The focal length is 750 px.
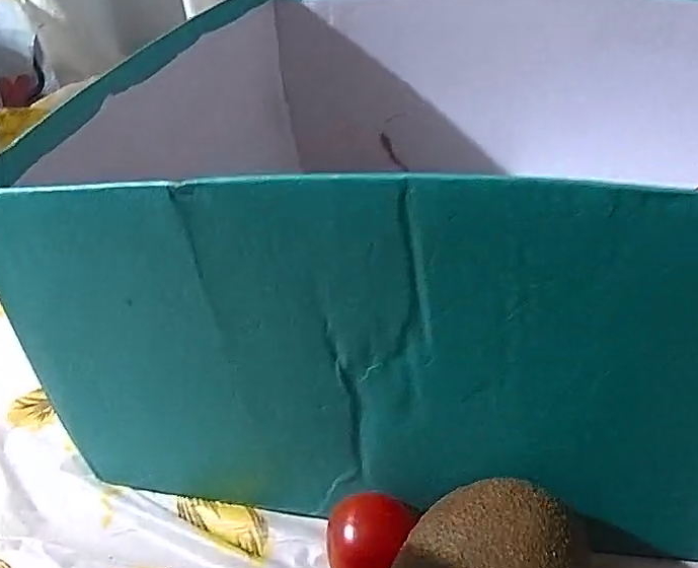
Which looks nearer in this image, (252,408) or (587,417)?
(587,417)

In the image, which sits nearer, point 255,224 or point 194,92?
point 255,224

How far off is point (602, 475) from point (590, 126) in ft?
0.676

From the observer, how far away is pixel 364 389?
0.565 ft

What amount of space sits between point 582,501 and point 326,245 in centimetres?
8.8

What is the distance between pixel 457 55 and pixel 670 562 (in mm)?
238

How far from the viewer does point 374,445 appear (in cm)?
18.3

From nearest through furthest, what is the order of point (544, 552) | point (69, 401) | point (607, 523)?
point (544, 552) < point (607, 523) < point (69, 401)

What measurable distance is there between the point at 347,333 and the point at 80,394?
0.096 meters

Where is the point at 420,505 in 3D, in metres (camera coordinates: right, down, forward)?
(0.018, 0.058, 0.193)

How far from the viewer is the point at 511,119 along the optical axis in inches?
13.36

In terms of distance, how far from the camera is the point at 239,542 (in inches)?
8.20

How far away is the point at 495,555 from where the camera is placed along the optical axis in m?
0.123

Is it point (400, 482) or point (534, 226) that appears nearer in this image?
point (534, 226)

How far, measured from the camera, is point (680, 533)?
16.9 centimetres

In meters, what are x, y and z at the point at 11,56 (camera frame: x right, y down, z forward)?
(-0.285, -0.197, 0.567)

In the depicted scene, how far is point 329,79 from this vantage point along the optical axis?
357mm

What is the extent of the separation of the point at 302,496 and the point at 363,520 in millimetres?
43

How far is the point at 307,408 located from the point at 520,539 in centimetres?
7.1

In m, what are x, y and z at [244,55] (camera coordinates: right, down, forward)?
(-0.049, -0.102, 0.326)

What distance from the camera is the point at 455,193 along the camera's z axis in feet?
0.440

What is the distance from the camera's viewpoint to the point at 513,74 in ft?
1.071

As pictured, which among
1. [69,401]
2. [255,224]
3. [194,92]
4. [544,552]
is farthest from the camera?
[194,92]
